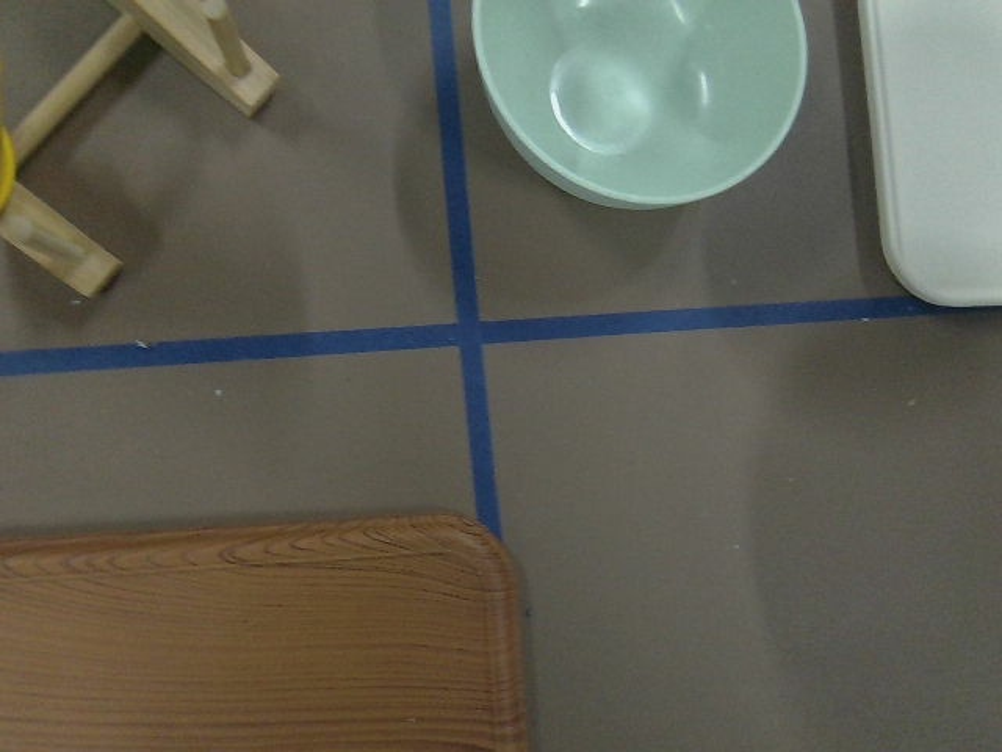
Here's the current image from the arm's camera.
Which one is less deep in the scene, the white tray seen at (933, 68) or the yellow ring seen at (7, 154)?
The yellow ring.
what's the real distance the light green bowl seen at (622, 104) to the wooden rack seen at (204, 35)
17.5 cm.
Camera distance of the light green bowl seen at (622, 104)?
32.1 cm.
